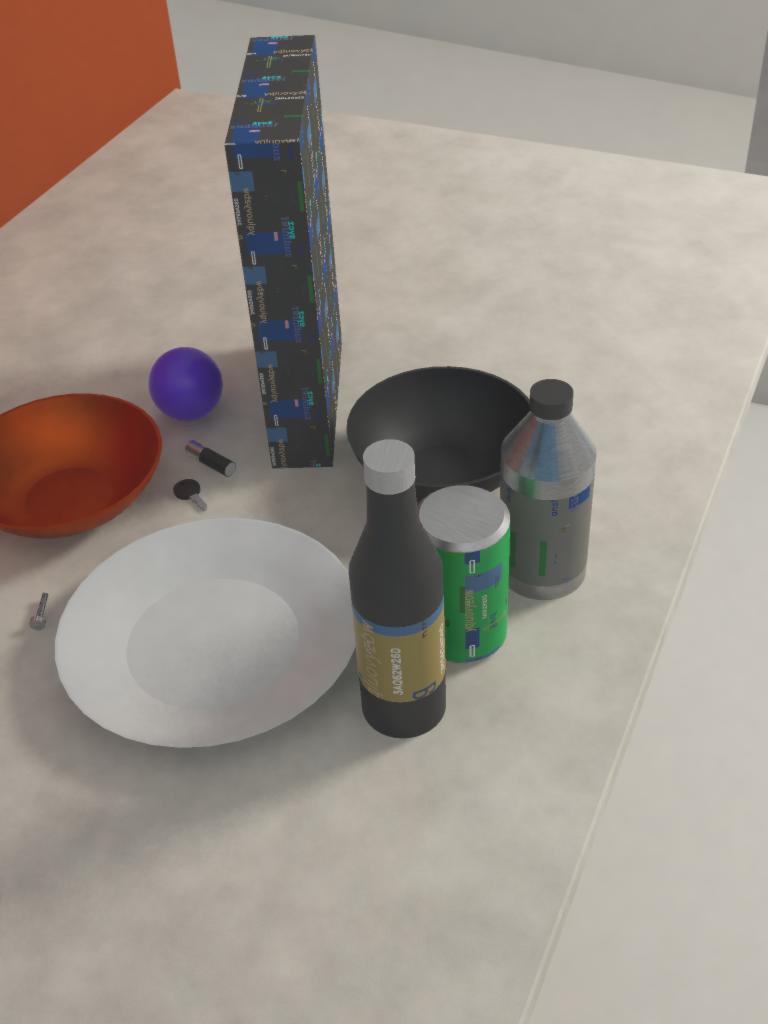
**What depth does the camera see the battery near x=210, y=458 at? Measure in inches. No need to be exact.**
42

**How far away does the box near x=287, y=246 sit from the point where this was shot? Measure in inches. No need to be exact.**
36

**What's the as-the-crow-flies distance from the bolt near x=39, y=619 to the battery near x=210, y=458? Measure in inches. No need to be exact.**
8

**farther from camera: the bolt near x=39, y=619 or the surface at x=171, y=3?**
surface at x=171, y=3

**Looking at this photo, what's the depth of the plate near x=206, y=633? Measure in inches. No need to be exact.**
36

